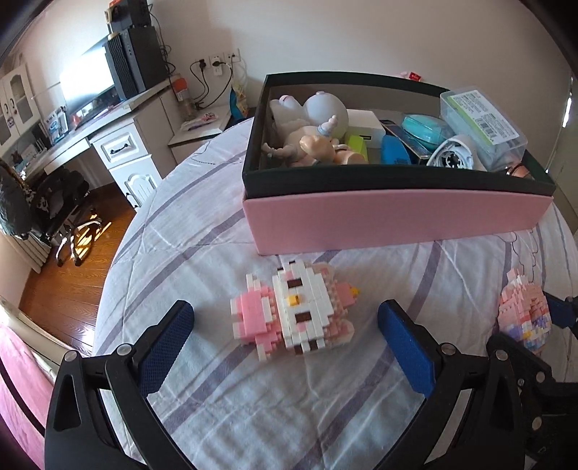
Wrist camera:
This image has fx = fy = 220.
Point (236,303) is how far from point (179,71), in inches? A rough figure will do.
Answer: 54 in.
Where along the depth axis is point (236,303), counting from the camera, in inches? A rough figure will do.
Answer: 4 in.
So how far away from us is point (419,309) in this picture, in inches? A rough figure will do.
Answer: 4 in.
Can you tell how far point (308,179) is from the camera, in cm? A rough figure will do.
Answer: 9 cm.
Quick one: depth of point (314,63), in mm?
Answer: 930 mm.
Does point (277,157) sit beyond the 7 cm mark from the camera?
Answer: Yes.
